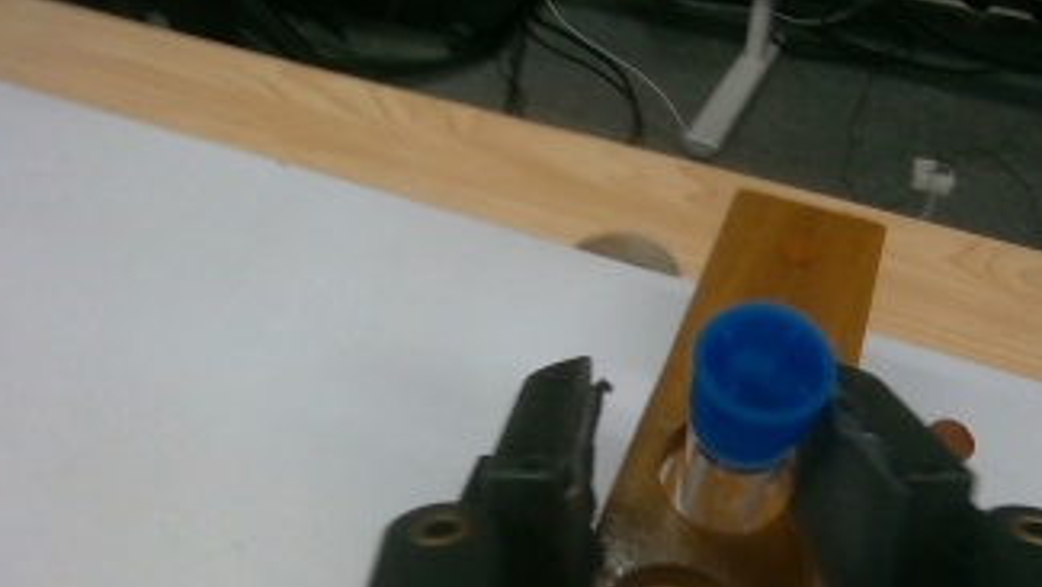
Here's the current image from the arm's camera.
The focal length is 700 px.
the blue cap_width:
1.7 cm
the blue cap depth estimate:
7.3 cm
